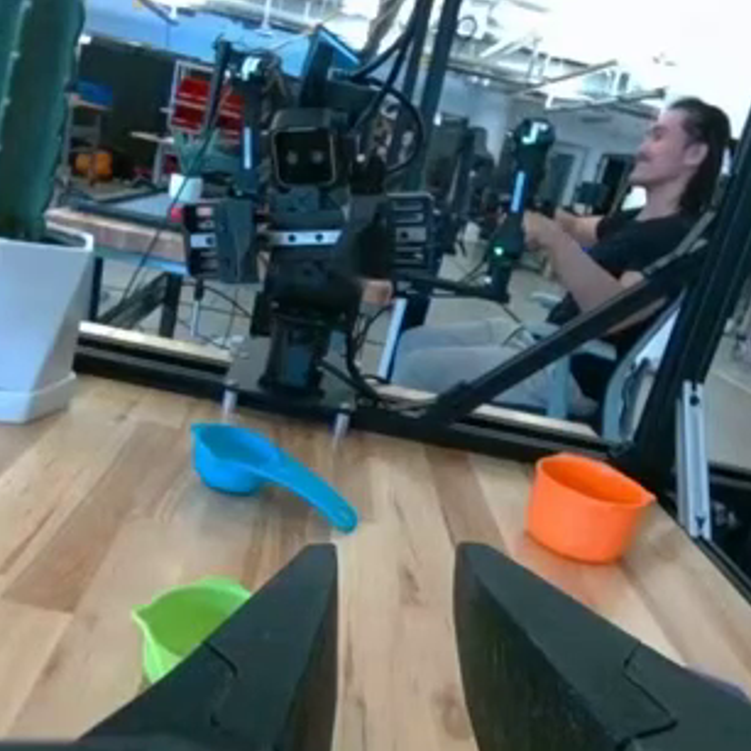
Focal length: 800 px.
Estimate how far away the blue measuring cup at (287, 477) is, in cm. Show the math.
True span ≈ 11.0 cm
Endpoints: (193, 447), (340, 494)
Span in pixels = √((340 − 193)² + (494 − 447)²) = 154 px
Distance from the camera = focal length × true span ÷ span in pixels = 800 × 11.0 ÷ 154 = 57.1 cm
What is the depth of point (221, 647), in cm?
7.4
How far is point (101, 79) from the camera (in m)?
3.981
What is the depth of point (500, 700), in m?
0.086
